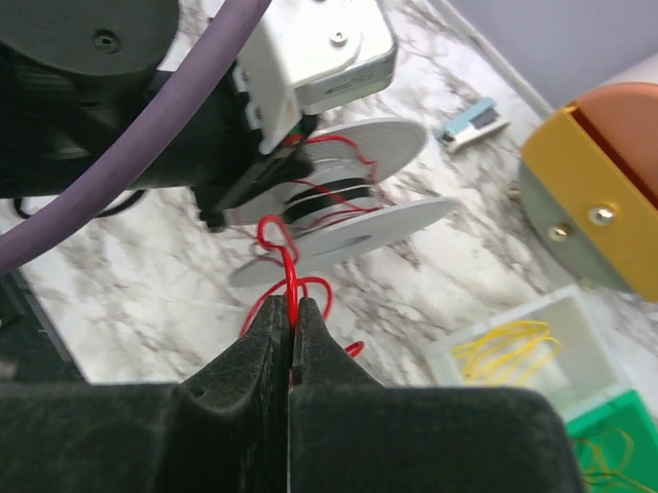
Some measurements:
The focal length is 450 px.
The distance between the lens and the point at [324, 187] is 13.6 in.
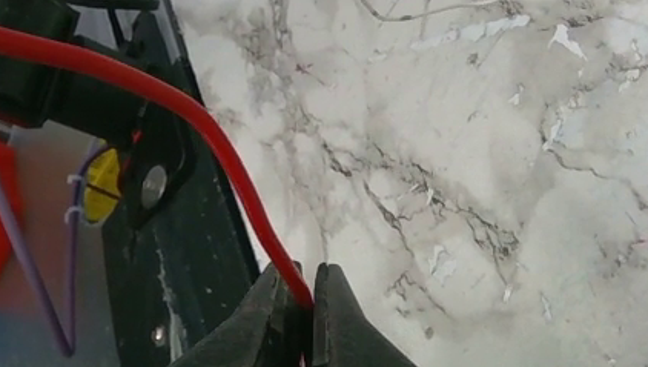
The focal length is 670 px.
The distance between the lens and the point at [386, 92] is 11.9 in.
